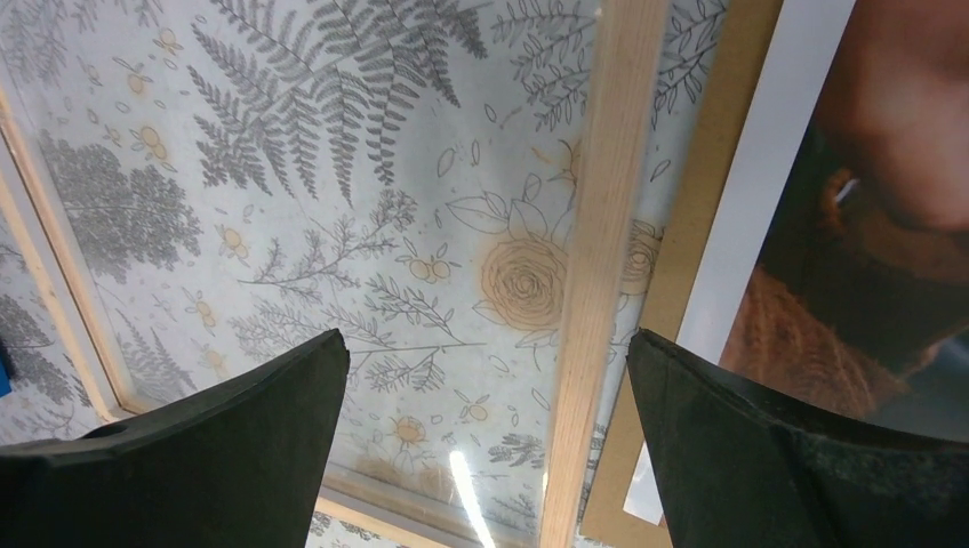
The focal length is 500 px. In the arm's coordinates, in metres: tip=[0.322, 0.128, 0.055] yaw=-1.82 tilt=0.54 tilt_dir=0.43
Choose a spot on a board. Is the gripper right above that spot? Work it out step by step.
Board: pixel (686, 228)
Spot straight below the gripper: (535, 270)
Offset right in the picture ≈ 0.051 m
Offset up in the picture ≈ 0.025 m
Picture right, in the arm's axes = (cos(yaw), sin(yaw)) = (cos(-1.82), sin(-1.82)) = (-0.247, -0.969)
Picture up, in the arm's axes = (-sin(yaw), cos(yaw)) = (0.969, -0.247)
Move = offset right × picture right + offset up × picture up = 0.051 × (-0.247, -0.969) + 0.025 × (0.969, -0.247) = (0.012, -0.056) m
Target = tip + move = (0.322, 0.128) + (0.012, -0.056) = (0.334, 0.072) m
Length of the move = √(0.012² + (-0.056)²) = 0.057 m
Lined up (within 0.02 m)? 0.057 ≥ 0.02, so no
